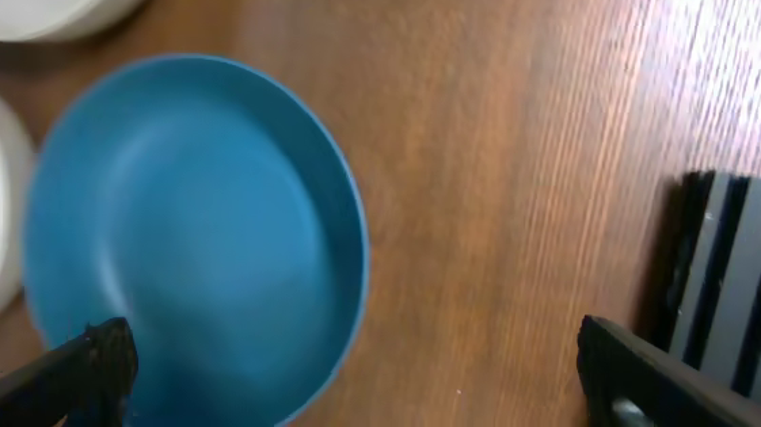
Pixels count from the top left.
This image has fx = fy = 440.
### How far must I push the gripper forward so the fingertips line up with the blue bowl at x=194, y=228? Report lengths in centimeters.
16.3

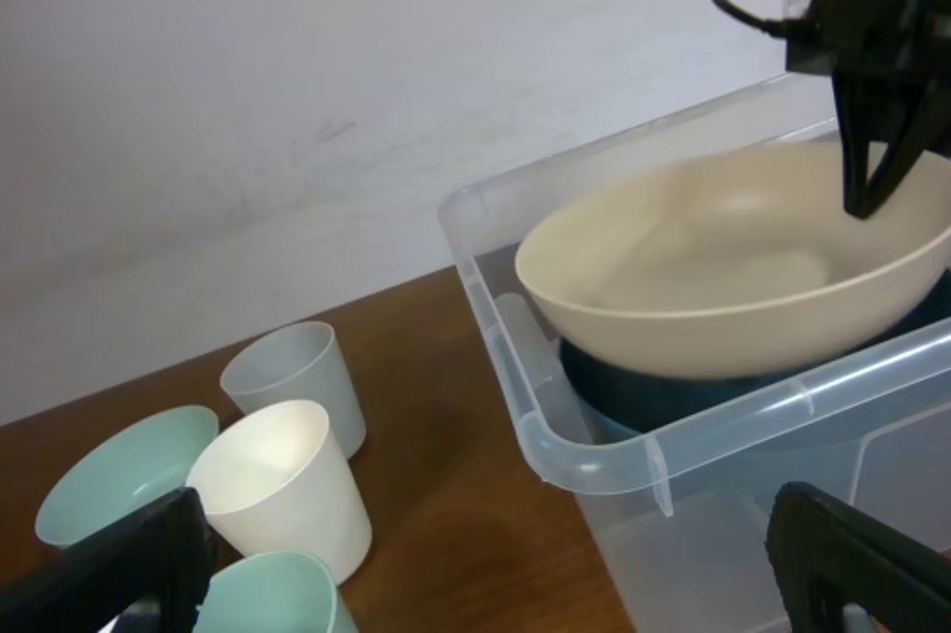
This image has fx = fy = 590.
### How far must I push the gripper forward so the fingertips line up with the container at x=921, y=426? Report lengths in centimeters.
7.6

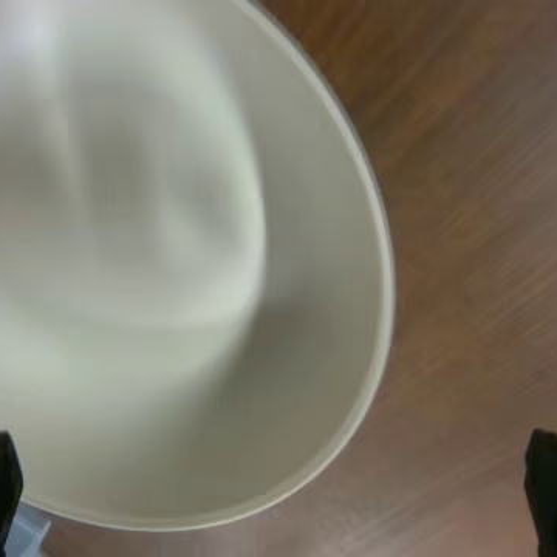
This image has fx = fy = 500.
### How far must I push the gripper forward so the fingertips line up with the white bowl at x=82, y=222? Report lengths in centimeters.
11.9

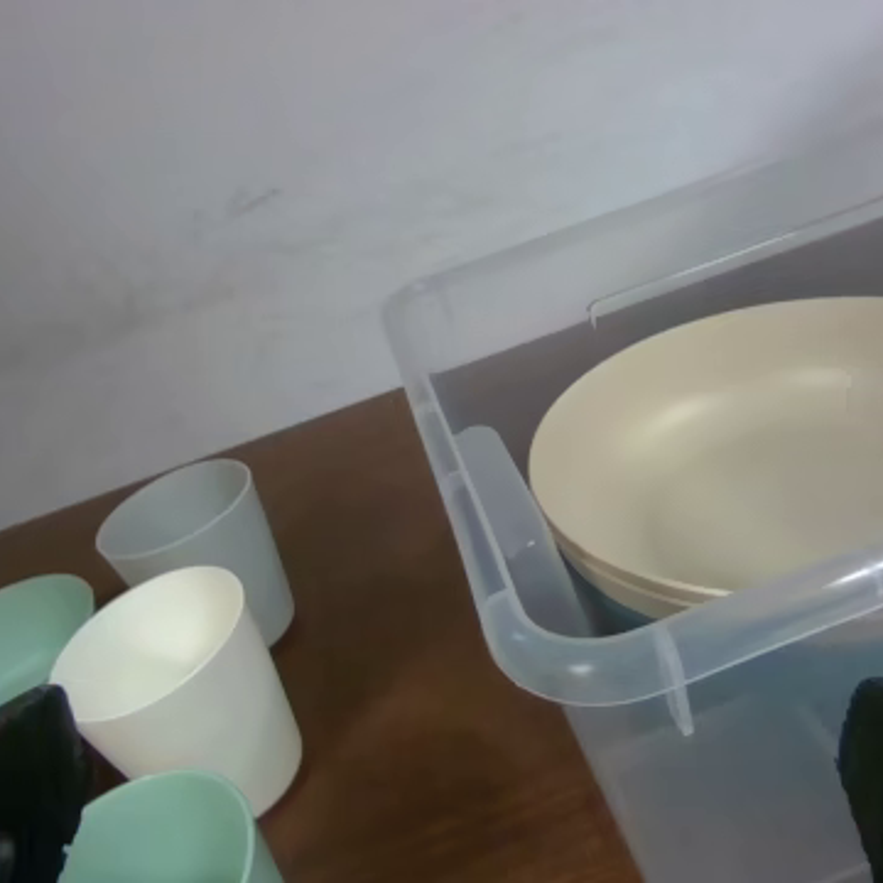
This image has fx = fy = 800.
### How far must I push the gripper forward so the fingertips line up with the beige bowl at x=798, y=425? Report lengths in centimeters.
26.9

